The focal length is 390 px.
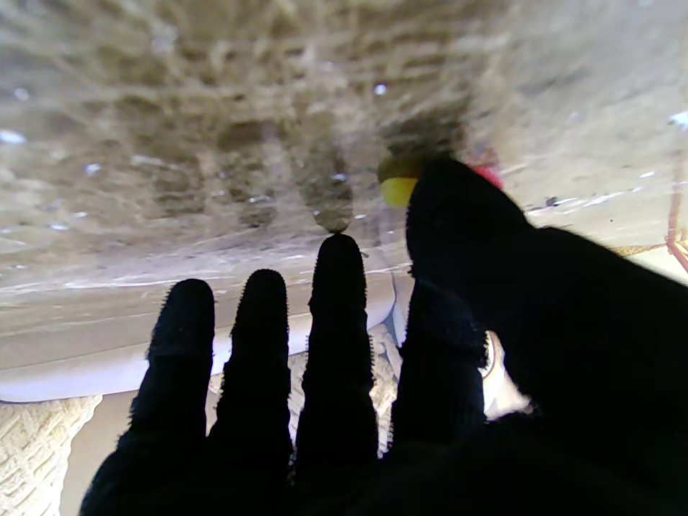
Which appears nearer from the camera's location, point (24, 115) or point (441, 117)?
point (24, 115)

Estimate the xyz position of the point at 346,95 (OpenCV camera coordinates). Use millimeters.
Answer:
(0, -24, 58)

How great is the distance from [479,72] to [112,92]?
0.05 meters

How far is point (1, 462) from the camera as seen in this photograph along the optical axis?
397 millimetres

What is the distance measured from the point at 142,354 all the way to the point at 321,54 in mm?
482

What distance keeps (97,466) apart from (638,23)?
533 millimetres

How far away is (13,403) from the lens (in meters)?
0.43

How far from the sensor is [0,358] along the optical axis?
0.45 meters

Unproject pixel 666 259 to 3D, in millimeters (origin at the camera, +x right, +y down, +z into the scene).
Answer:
(376, 2, 485)

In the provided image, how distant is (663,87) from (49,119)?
0.10m

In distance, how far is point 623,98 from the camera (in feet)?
0.25

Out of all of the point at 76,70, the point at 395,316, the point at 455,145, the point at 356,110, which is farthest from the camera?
the point at 395,316

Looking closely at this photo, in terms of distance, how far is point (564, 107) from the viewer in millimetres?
75

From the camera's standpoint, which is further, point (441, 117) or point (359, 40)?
point (441, 117)

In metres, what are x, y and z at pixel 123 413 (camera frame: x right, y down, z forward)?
(-0.253, 0.179, 0.430)

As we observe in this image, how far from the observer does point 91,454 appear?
16.11 inches

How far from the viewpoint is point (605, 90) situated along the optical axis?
72 millimetres

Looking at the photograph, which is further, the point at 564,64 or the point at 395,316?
the point at 395,316

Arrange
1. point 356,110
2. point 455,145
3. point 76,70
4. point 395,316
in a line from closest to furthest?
point 76,70 < point 356,110 < point 455,145 < point 395,316

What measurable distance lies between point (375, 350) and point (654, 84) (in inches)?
15.91

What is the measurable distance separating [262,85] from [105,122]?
0.02 meters

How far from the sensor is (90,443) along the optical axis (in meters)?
0.41

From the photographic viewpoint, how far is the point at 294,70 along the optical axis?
0.05 metres
